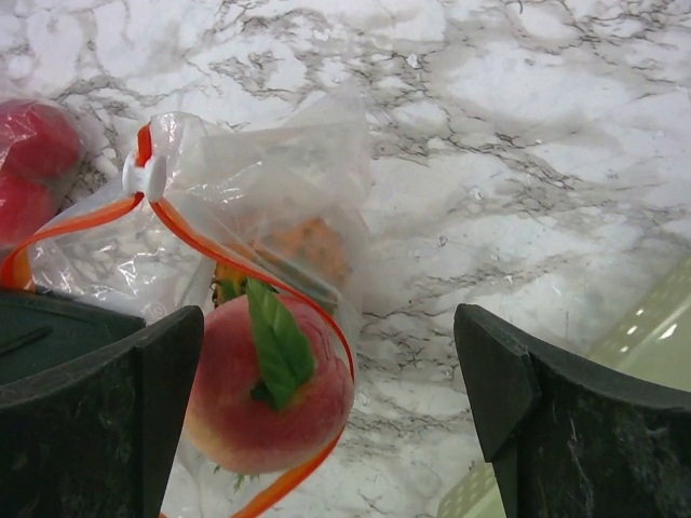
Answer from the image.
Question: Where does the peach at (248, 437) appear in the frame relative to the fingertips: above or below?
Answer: below

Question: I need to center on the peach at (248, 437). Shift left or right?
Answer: left

